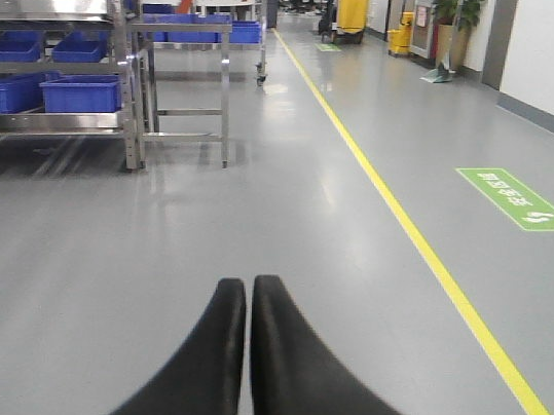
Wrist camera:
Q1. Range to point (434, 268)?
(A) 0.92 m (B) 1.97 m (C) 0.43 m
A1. B

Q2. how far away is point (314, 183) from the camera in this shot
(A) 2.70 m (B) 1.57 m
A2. A

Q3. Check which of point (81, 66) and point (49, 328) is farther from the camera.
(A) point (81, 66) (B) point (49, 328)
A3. A

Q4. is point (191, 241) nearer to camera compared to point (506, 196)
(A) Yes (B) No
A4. A

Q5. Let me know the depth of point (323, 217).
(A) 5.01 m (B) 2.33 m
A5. B

